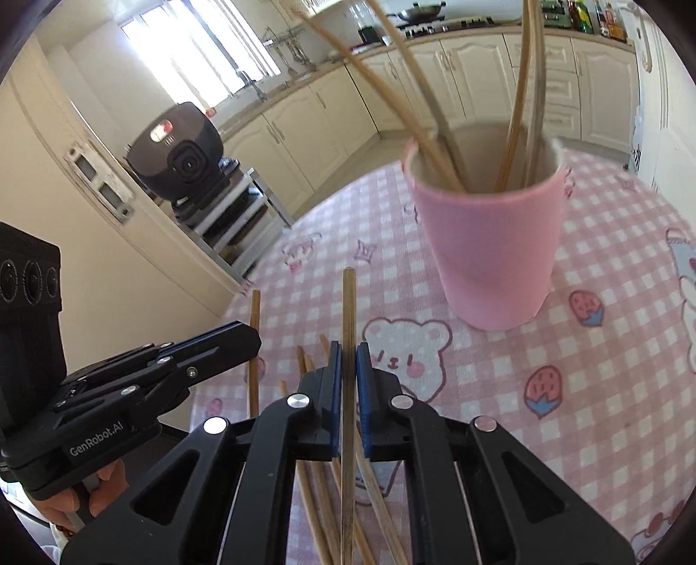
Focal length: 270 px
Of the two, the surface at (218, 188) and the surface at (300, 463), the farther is the surface at (218, 188).
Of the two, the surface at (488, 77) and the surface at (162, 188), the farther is the surface at (488, 77).
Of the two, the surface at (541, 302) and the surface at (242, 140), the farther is the surface at (242, 140).
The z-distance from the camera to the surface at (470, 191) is 13.4 centimeters.
